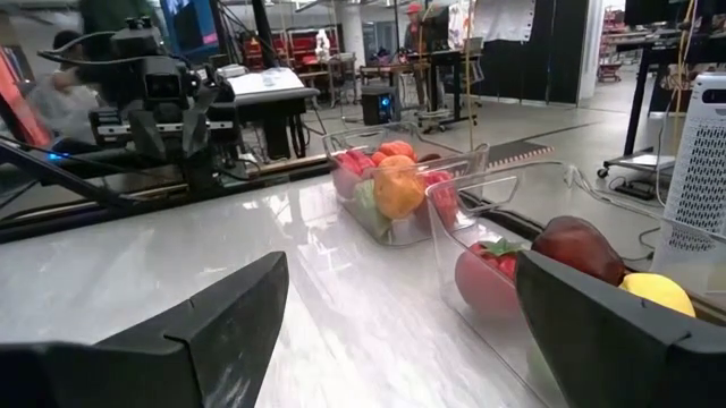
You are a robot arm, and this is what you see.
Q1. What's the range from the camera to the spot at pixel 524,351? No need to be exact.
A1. ~0.29 m

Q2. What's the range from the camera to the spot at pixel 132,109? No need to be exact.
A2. ~0.50 m

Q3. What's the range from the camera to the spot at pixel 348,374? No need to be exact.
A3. ~0.29 m

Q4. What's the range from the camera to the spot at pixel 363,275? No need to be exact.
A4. ~0.42 m

